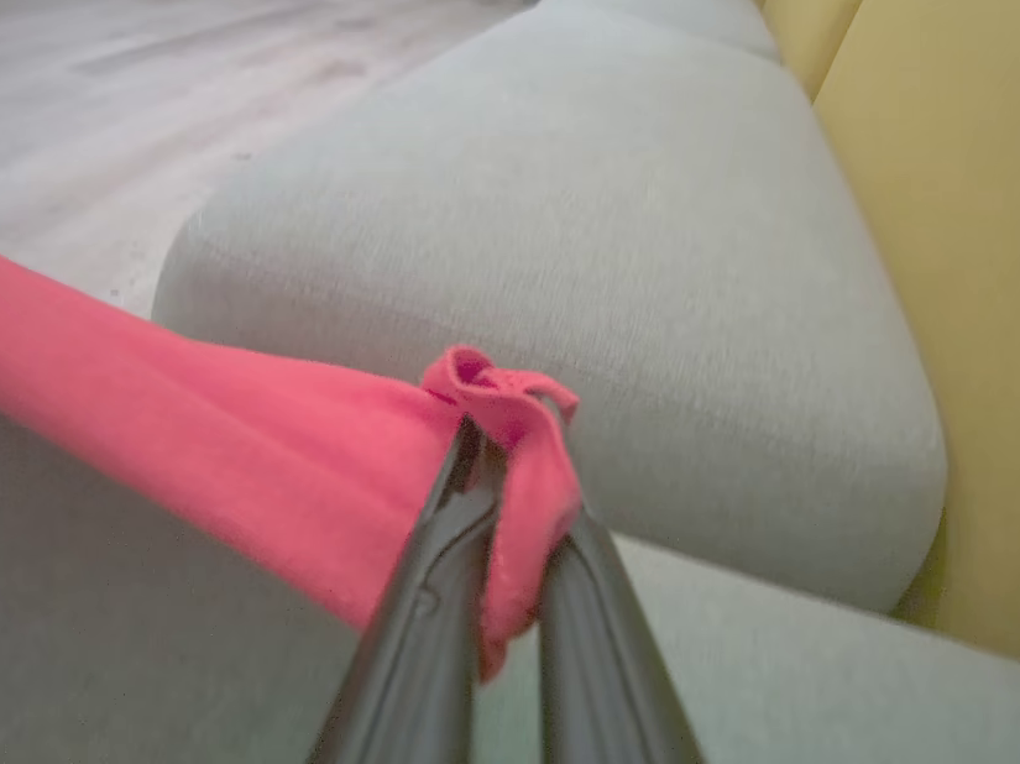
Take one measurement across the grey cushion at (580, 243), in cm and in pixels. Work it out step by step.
True size ≈ 50.1 cm
Endpoints: (322, 127), (932, 402)
Size in pixels = √((932 − 322)² + (402 − 127)²) = 669 px
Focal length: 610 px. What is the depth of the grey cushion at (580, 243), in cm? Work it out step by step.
Distance from the camera = focal length × true size ÷ size in pixels = 610 × 50.1 ÷ 669 = 45.7 cm
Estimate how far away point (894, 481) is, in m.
0.366
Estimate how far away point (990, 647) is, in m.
0.355
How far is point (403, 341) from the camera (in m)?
0.377
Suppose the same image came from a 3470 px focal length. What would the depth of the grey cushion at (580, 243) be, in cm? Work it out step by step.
Distance from the camera = focal length × true size ÷ size in pixels = 3470 × 50.1 ÷ 669 = 259.9 cm
